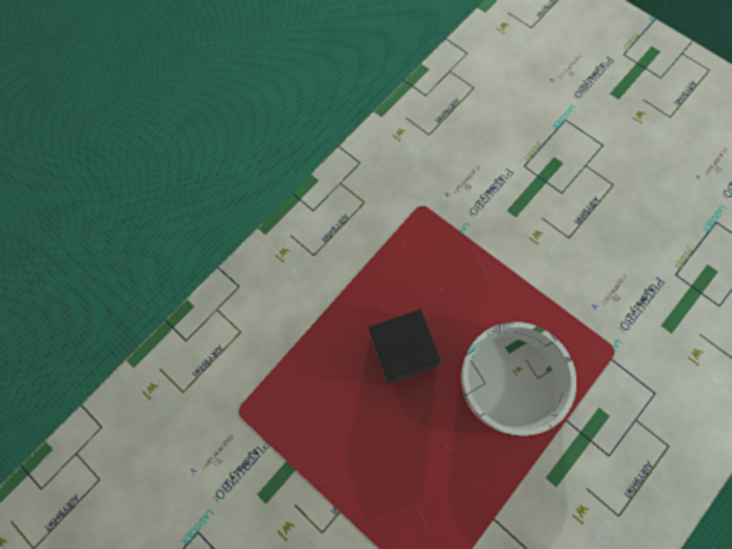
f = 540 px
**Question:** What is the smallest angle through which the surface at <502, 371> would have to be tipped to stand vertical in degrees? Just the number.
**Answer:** 90

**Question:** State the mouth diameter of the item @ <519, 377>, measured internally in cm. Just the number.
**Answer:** 9.1

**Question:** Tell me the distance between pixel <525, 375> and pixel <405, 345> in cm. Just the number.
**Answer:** 12.8

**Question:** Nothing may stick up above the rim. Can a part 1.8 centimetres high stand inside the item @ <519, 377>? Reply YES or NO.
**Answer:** YES

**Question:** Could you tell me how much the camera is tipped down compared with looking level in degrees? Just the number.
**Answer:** 73

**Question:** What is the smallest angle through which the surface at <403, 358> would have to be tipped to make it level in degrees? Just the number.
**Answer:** 0

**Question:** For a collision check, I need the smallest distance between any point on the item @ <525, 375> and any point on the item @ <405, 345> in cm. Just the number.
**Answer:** 2.1

